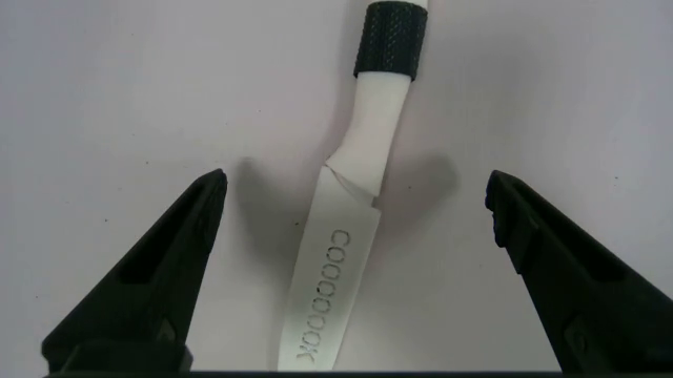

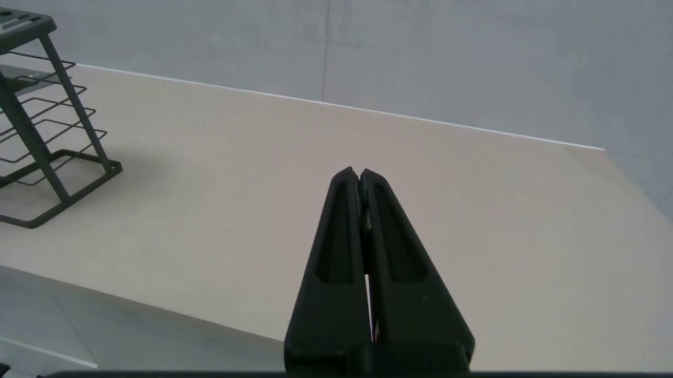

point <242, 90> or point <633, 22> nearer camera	point <633, 22>
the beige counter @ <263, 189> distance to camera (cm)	48.7
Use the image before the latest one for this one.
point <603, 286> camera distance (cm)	7.2
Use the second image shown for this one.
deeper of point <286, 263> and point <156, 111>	point <156, 111>
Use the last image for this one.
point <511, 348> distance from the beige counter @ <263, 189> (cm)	35.4
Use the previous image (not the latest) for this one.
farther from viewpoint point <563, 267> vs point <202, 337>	point <202, 337>
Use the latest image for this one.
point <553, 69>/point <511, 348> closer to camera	point <511, 348>
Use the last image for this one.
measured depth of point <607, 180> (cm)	56.7
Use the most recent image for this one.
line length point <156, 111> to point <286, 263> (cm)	43.9
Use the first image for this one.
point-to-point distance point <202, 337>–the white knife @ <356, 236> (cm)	7.5
